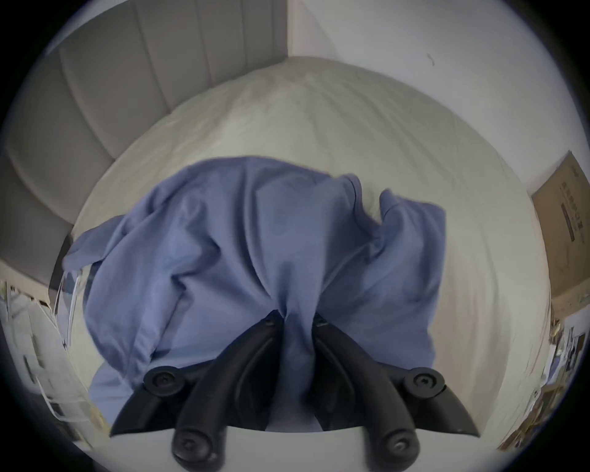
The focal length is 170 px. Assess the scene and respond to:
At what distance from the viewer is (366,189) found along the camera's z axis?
0.172m

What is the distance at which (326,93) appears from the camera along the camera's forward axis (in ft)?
0.902

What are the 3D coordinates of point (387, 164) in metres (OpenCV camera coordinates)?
(0.117, -0.091, 0.191)

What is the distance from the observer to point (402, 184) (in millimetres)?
179

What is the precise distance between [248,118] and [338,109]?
0.500 ft

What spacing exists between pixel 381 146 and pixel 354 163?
0.225 feet

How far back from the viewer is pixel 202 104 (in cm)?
26.5

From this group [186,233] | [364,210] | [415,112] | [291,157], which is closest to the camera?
[186,233]

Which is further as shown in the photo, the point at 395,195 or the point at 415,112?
the point at 415,112

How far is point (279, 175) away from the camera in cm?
16.0

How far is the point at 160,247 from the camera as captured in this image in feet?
0.436

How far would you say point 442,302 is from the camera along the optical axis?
125 mm

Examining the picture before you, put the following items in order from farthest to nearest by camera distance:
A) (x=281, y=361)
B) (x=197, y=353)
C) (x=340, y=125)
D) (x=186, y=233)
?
(x=340, y=125) > (x=186, y=233) > (x=197, y=353) > (x=281, y=361)

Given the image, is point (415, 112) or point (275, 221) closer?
point (275, 221)

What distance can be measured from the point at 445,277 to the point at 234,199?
0.223 metres

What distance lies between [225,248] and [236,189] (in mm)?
54

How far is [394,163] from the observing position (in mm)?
193

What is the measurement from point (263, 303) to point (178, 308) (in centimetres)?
7.8

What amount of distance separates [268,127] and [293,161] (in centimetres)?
8.1

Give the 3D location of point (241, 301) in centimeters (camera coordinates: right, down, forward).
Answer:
(-4.1, 4.9, 12.2)

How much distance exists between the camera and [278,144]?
0.196m

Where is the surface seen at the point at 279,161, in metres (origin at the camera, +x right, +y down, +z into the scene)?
(-0.018, -0.082, 0.178)

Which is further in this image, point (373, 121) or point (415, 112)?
point (415, 112)
